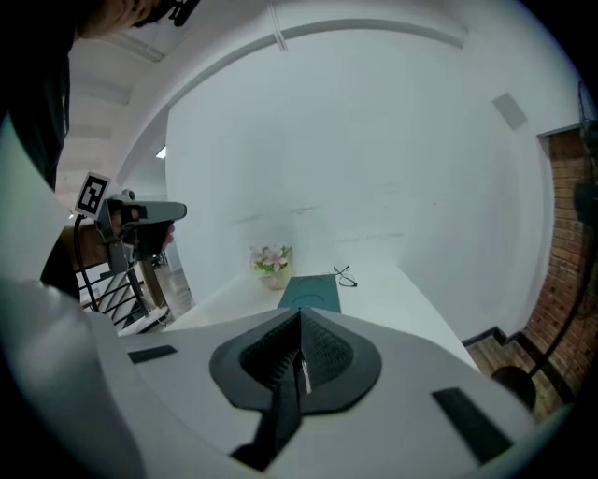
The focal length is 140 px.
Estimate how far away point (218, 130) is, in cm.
61.1
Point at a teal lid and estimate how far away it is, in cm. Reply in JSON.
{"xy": [310, 293], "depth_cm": 38.0}
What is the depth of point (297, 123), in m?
0.52
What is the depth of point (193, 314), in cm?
42.5
